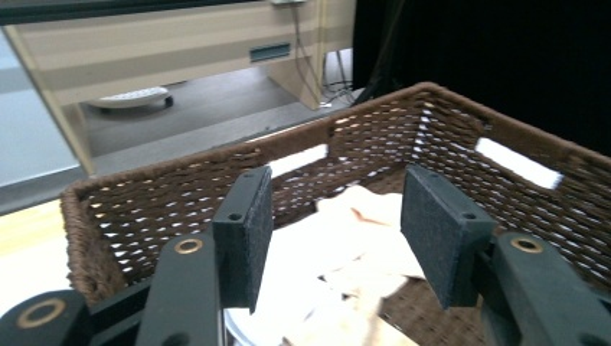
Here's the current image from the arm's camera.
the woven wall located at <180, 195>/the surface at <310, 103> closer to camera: The woven wall located at <180, 195>.
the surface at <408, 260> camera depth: 12.0 in.
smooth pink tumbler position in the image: Not visible.
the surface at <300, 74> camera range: 64.0 in.
